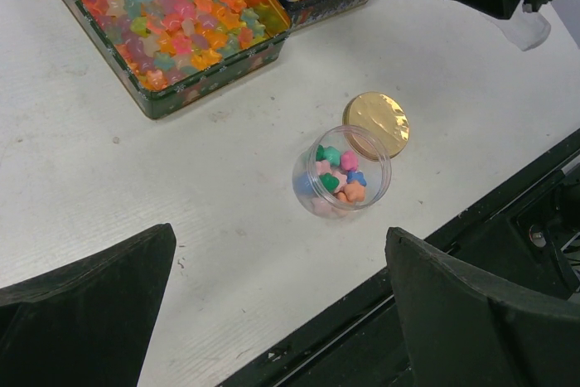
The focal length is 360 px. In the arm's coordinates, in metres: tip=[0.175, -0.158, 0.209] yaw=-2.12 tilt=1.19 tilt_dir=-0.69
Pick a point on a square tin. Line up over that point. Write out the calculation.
Square tin: at (199, 84)
Where the gripper would land: (214, 267)
Gap right in the picture ≈ -0.030 m
Gap up in the picture ≈ 0.166 m
Picture right, in the arm's axes = (cos(yaw), sin(yaw)) = (cos(-2.12), sin(-2.12)) = (-0.522, -0.853)
Picture up, in the arm's axes = (-sin(yaw), cos(yaw)) = (0.853, -0.522)
Move = gap right × picture right + gap up × picture up = -0.030 × (-0.522, -0.853) + 0.166 × (0.853, -0.522) = (0.157, -0.061) m
New position = tip + move = (0.175, -0.158) + (0.157, -0.061) = (0.332, -0.219) m
Distance to move = √(0.157² + (-0.061)²) = 0.168 m
Already lined up (within 0.02 m)? 0.168 ≥ 0.02, so no
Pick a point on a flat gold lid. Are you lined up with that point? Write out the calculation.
Flat gold lid: at (376, 122)
Where the gripper would land: (214, 267)
Gap right in the picture ≈ 0.174 m
Gap up in the picture ≈ 0.171 m
Picture right, in the arm's axes = (cos(yaw), sin(yaw)) = (cos(-2.12), sin(-2.12)) = (-0.522, -0.853)
Picture up, in the arm's axes = (-sin(yaw), cos(yaw)) = (0.853, -0.522)
Move = gap right × picture right + gap up × picture up = 0.174 × (-0.522, -0.853) + 0.171 × (0.853, -0.522) = (0.055, -0.238) m
New position = tip + move = (0.175, -0.158) + (0.055, -0.238) = (0.230, -0.396) m
Distance to move = √(0.055² + (-0.238)²) = 0.244 m
Lined up (within 0.02 m)? 0.244 ≥ 0.02, so no
